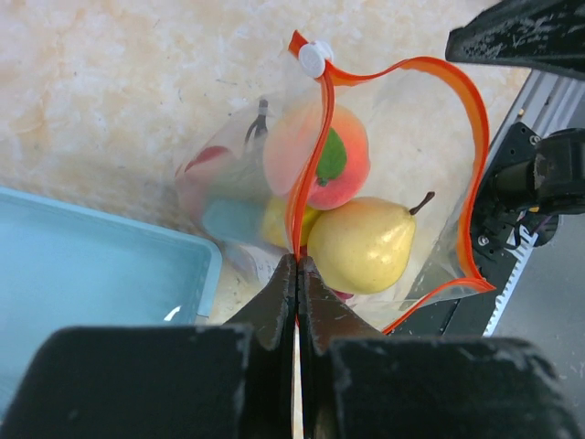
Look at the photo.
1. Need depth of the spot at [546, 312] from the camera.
49.5cm
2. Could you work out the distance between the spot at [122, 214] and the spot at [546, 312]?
56.4cm
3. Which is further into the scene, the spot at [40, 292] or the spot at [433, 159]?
The spot at [433, 159]
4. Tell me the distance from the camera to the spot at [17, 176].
35.5cm
